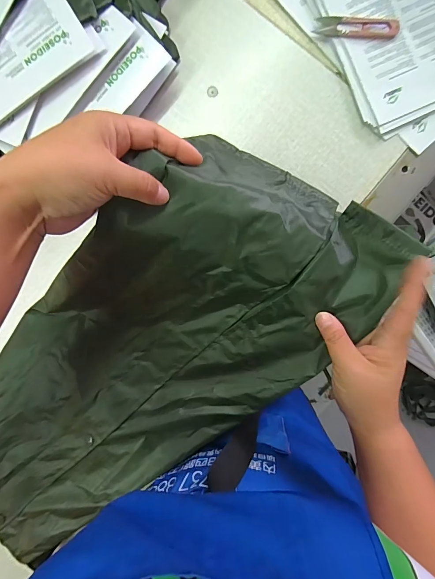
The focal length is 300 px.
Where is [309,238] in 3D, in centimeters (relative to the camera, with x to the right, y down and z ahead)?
(7.9, -4.4, 25.9)

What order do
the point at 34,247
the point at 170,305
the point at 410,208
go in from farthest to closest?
the point at 410,208
the point at 170,305
the point at 34,247

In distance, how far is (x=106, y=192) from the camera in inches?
7.74

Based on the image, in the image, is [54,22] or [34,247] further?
[54,22]

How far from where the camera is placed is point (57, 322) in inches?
13.50

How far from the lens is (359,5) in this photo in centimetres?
37.7

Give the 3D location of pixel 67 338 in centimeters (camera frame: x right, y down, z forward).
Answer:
(-17.2, 5.6, 34.3)

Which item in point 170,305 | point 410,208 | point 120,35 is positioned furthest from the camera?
point 410,208

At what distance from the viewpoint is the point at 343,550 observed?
0.543 ft

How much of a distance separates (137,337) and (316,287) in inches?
7.86

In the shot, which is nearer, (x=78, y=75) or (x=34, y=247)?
(x=34, y=247)

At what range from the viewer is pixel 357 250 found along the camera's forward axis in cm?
27.1

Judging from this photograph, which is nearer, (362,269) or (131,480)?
(362,269)

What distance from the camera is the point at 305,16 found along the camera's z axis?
1.261 ft

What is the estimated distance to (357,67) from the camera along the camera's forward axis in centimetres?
37.8

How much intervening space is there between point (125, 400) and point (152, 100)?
0.38m

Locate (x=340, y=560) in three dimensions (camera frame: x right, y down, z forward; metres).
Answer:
(0.066, 0.145, 0.161)

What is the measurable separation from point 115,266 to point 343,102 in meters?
0.36

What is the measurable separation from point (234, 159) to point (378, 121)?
0.23m

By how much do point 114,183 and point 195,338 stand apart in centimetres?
17.9

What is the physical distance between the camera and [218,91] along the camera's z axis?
0.40 meters

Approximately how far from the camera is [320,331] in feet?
0.93

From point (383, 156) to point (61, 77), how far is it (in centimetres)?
40.2
